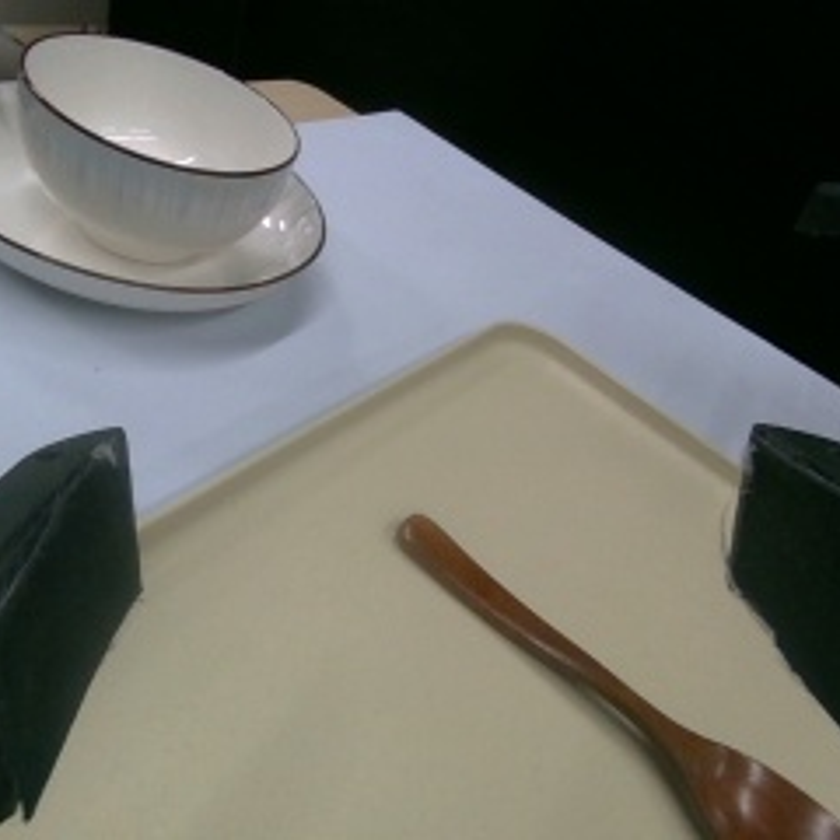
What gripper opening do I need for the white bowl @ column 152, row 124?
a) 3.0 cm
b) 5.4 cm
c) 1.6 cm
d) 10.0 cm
d) 10.0 cm

